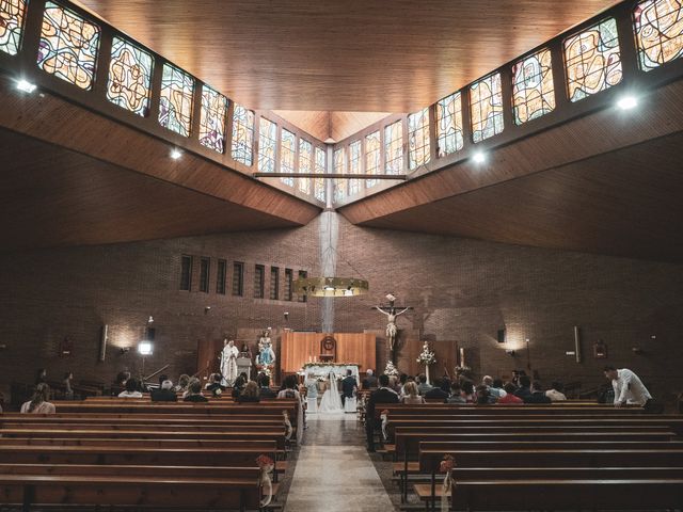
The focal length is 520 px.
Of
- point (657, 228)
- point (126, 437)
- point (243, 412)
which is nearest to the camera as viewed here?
point (126, 437)

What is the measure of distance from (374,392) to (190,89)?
938 centimetres

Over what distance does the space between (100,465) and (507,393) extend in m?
5.95

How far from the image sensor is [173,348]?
51.1ft

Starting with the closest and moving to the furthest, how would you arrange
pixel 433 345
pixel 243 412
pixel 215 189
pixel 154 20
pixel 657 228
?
pixel 243 412, pixel 154 20, pixel 657 228, pixel 215 189, pixel 433 345

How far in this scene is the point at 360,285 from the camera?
1209cm

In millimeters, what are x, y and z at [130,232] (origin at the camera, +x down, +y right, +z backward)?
(-665, -5838, -14359)

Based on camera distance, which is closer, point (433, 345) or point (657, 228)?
point (657, 228)

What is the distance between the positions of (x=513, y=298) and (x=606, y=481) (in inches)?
523

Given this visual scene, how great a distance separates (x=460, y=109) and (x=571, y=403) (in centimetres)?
864

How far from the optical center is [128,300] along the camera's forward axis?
49.0 ft

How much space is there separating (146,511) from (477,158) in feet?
34.8

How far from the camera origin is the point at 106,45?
35.0 feet

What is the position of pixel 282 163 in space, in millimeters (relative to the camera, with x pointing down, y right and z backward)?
(-3111, -1996, -17469)

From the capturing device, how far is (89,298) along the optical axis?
557 inches

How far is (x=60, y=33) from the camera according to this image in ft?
31.9

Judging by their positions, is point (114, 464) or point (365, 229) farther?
point (365, 229)

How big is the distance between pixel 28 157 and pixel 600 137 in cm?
1055

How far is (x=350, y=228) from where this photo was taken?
19062mm

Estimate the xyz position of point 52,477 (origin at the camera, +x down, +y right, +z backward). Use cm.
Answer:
(129, -168, -301)

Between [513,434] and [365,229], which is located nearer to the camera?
[513,434]

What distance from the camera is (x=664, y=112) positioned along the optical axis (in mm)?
8703

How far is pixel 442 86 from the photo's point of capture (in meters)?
12.3
